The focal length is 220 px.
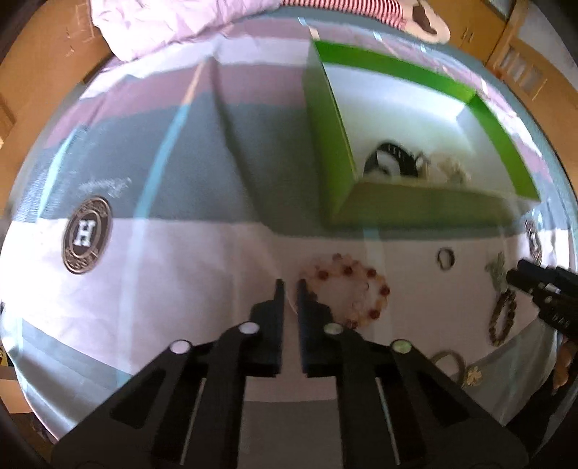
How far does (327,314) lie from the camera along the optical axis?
0.091 meters

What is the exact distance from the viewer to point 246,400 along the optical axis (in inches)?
4.69

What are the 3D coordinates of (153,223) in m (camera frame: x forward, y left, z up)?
(0.163, 0.115, 0.005)

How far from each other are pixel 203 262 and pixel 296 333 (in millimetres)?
85

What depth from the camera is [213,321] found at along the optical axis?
0.140 meters

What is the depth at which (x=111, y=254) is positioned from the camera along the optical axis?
5.86 inches

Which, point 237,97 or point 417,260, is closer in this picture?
point 417,260

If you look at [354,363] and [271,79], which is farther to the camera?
[271,79]

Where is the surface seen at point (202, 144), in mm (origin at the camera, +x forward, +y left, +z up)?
(197, 85, 85)

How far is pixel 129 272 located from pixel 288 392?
153 mm

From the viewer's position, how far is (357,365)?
0.061m

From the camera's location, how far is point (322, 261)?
16.3cm

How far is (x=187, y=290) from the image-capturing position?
14.7 centimetres

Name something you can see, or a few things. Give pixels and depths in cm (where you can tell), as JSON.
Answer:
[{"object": "bangle", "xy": [447, 353]}, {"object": "clear bracelet", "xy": [453, 167]}, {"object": "black watch strap", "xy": [393, 158], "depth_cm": 20.3}, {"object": "green box", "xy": [415, 209], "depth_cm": 14.1}, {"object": "brown bead bracelet", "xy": [510, 307]}, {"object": "green pendant", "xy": [498, 271]}]

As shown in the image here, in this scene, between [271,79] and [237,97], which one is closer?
[237,97]

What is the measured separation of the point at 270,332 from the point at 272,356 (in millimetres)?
13

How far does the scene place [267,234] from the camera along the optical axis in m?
0.166

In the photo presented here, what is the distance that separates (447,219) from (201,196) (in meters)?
0.214
